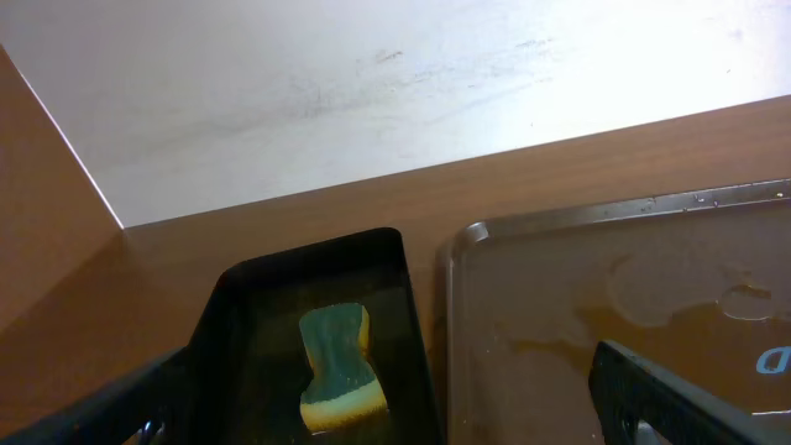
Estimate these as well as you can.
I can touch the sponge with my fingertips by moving 35 mm left, 143 mm down and 113 mm forward.
